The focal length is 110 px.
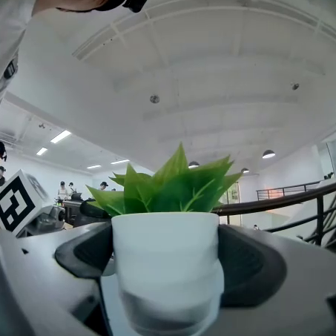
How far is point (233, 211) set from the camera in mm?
682

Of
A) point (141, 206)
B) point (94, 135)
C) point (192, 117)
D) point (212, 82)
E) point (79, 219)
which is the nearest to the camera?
point (141, 206)

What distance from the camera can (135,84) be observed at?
7.450 feet

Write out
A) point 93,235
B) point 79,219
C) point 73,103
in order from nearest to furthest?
point 93,235, point 79,219, point 73,103

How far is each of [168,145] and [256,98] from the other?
3.76 meters

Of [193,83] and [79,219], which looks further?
[193,83]

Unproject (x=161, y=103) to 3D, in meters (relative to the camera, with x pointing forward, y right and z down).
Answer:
(2.982, -0.166, -1.868)

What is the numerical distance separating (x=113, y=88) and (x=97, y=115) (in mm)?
879

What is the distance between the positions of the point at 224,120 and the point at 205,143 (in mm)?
1478

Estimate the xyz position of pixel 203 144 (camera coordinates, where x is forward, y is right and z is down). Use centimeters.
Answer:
(500.3, 161.1, -110.1)

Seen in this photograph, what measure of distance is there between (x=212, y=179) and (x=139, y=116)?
385.6cm

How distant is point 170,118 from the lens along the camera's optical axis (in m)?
3.60

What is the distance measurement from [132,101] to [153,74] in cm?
96.6

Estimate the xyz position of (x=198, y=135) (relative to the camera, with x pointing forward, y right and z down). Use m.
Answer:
(4.483, 1.263, -1.328)

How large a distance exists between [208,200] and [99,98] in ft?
9.04

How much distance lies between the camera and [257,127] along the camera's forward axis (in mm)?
3724

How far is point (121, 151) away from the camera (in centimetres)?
277.8

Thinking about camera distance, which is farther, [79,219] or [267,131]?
[267,131]

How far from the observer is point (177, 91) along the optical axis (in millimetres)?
2594

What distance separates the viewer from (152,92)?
101.94 inches

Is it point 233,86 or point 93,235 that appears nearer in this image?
point 93,235

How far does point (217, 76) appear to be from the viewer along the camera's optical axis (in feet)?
6.91

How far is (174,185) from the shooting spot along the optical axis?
0.09 meters
